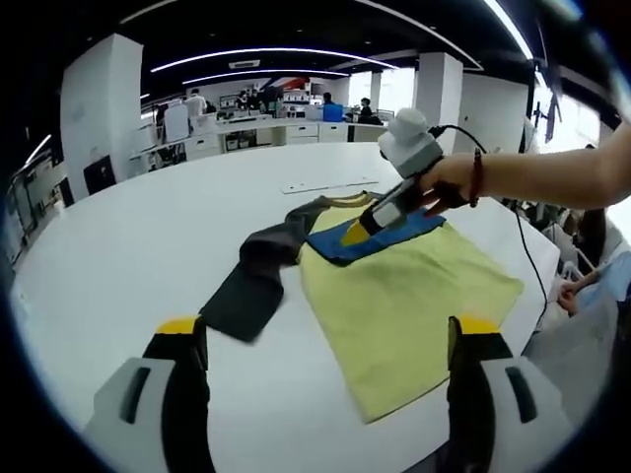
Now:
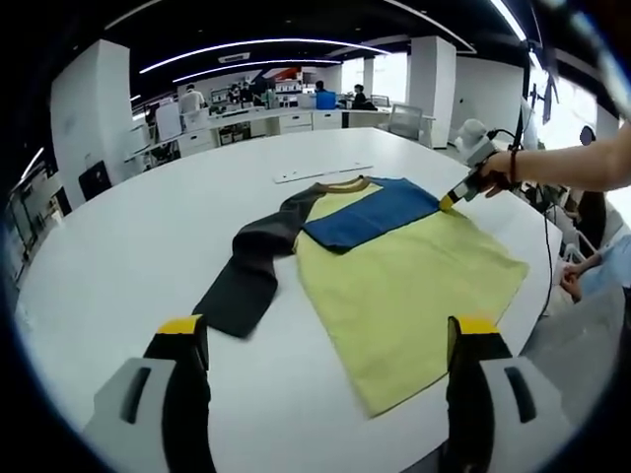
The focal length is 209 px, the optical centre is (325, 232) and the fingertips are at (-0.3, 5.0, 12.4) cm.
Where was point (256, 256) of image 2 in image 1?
[263, 264]
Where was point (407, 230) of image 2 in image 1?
[408, 245]
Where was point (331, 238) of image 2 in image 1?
[334, 251]
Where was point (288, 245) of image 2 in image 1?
[292, 256]
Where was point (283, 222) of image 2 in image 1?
[289, 232]
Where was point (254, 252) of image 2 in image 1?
[261, 260]
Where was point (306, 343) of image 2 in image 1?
[307, 349]
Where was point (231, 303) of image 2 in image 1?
[236, 308]
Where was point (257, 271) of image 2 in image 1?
[263, 279]
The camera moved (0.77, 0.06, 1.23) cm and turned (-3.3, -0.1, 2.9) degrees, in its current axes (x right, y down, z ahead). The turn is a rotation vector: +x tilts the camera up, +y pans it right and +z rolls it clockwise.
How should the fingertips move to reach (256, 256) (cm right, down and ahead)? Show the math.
Match in image 1: (263, 264)
Lens distortion: small
Without the rotation = (263, 264) rotated by (3.3, 0.1, -2.9) degrees = (265, 255)
Disparity in x = 265 - 256 = 9 px, too small to triangulate
Estimated depth ≈ 28.6 cm
Right of the camera ≈ -9.8 cm
Down from the camera ≈ 3.5 cm
Offset = (right, down, depth) - fingertips = (-9.8, 3.5, 28.6) - (-0.3, 5.0, 12.4) = (-9.5, -1.5, 16.2) cm
Between the fingers? no
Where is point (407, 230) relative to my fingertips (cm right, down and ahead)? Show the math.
Match in image 1: (408, 245)
Lens distortion: small
Without the rotation = (408, 245) rotated by (3.3, 0.1, -2.9) degrees = (409, 229)
Disparity in x = 409 - 407 = 2 px, too small to triangulate
Estimated depth ≈ 34.2 cm
Right of the camera ≈ 14.3 cm
Down from the camera ≈ -0.4 cm
Offset = (right, down, depth) - fingertips = (14.3, -0.4, 34.2) - (-0.3, 5.0, 12.4) = (14.6, -5.4, 21.8) cm
Between the fingers? no
